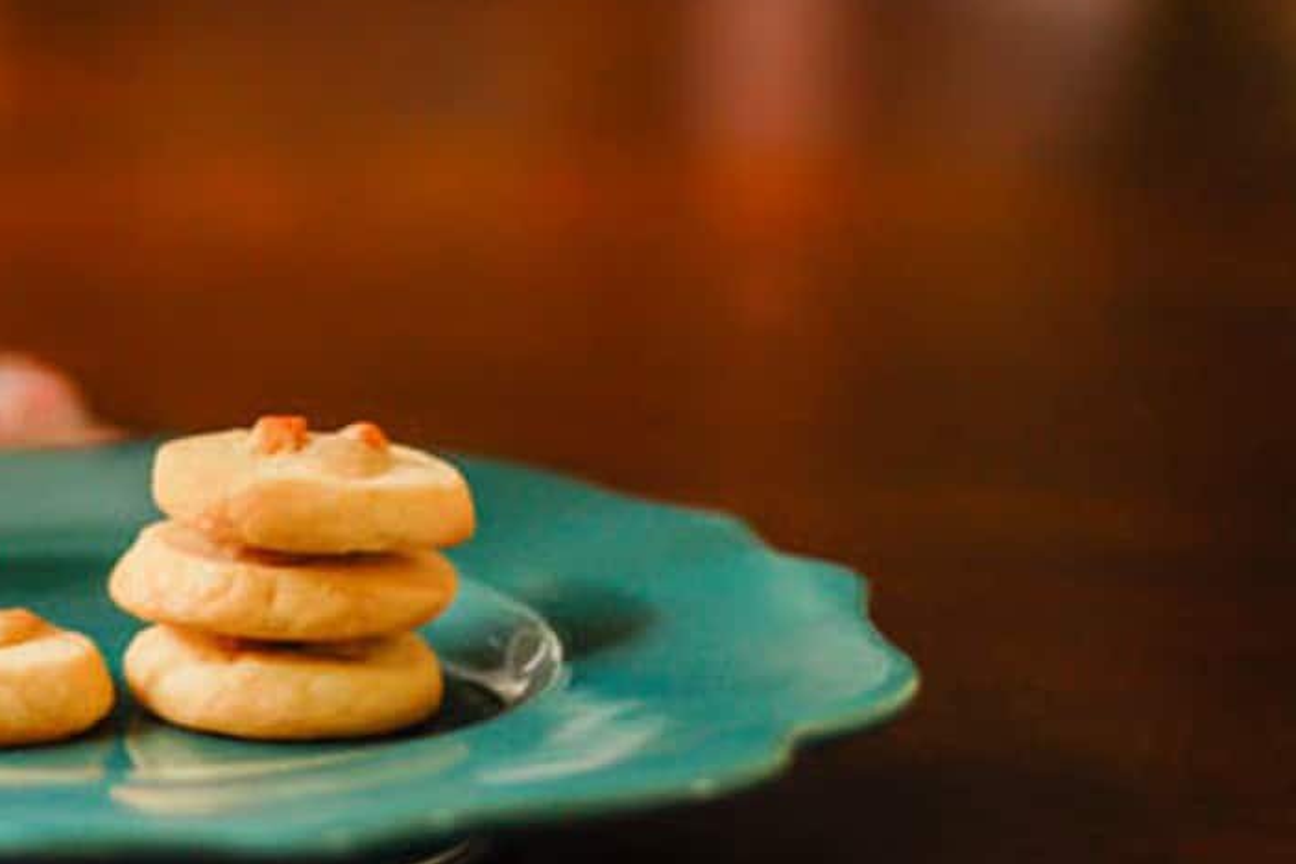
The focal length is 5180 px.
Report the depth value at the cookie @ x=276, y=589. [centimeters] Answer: around 67.0 cm
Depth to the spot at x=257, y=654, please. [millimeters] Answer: around 677 mm
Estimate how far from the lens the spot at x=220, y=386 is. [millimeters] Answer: around 988 mm
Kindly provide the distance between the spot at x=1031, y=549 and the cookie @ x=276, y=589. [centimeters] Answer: around 21.8 cm
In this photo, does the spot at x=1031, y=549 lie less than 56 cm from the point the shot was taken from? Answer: no
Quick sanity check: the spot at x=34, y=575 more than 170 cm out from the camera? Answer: no
